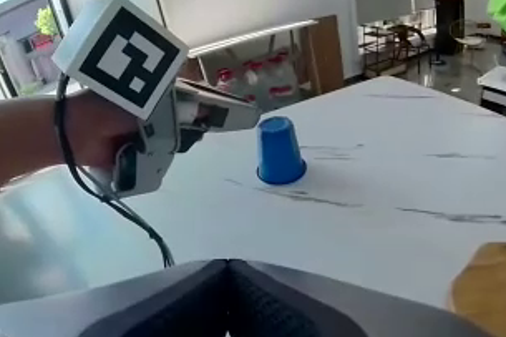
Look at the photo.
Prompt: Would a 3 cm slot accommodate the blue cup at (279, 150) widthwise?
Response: nope

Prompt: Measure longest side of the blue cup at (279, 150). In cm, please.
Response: roughly 9.4 cm

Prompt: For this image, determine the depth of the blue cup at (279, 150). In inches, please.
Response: roughly 12.8 in

